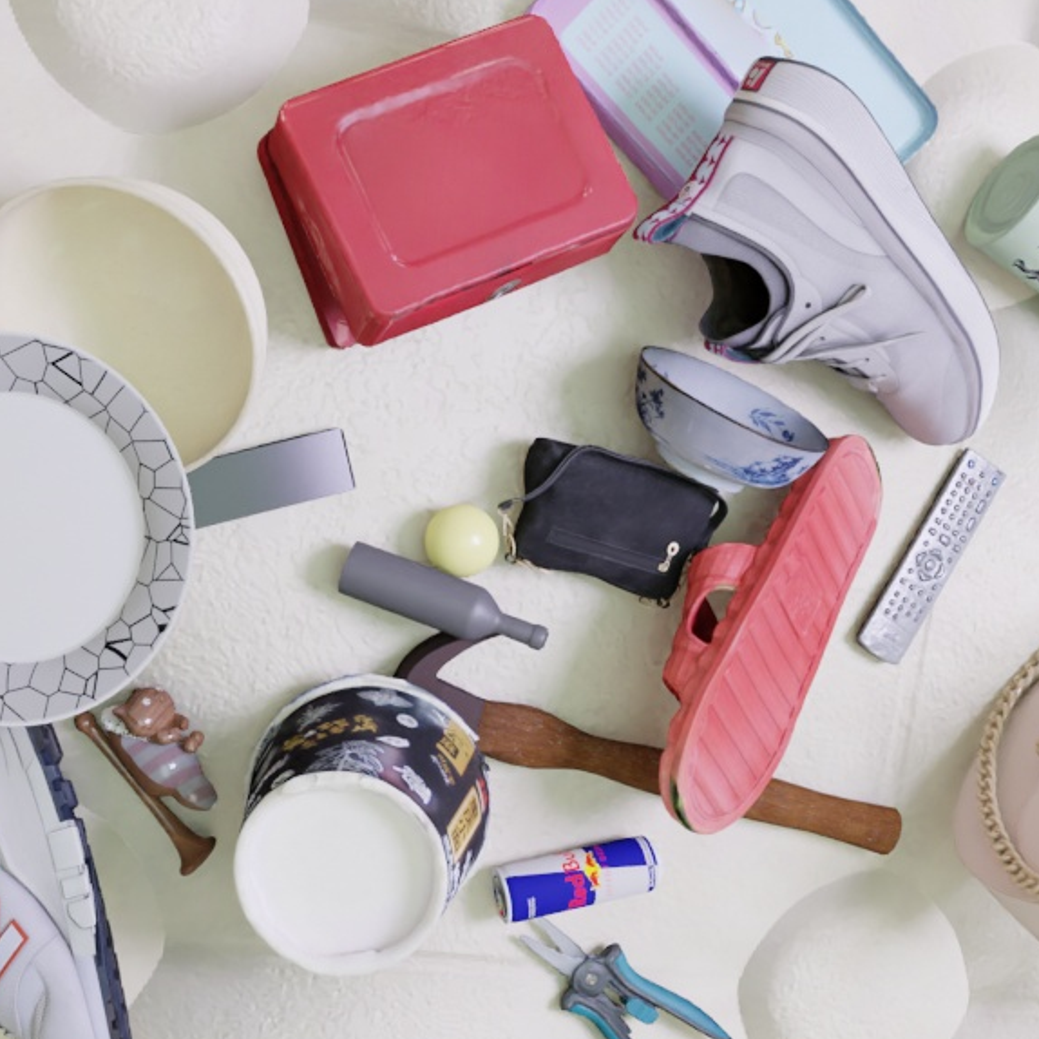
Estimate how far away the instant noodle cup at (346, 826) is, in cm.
83.9
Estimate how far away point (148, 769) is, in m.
0.846
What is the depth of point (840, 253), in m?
0.841
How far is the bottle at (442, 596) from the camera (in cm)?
88.1
